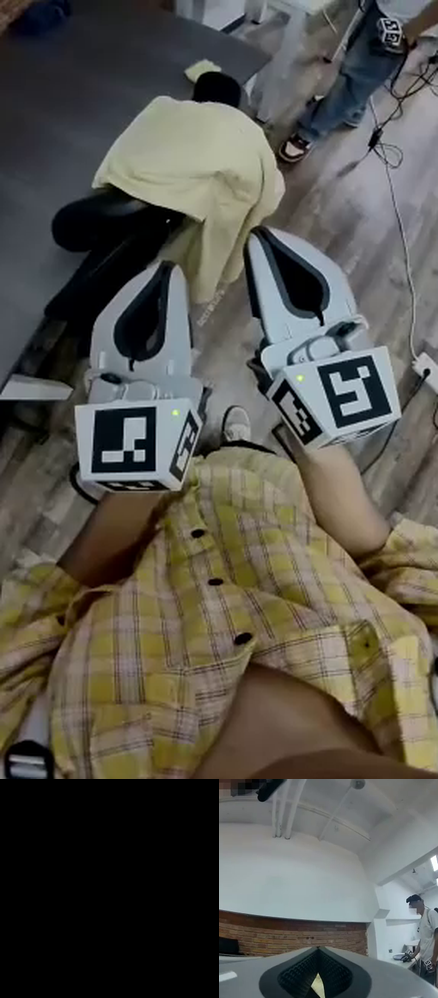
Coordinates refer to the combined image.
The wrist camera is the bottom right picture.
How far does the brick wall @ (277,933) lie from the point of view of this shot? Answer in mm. 920 mm
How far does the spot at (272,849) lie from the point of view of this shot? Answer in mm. 1244 mm
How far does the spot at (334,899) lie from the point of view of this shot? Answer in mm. 1370 mm
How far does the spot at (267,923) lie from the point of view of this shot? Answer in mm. 910 mm
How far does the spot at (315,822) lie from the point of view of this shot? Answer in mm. 1568 mm
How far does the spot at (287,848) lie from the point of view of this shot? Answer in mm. 1381 mm
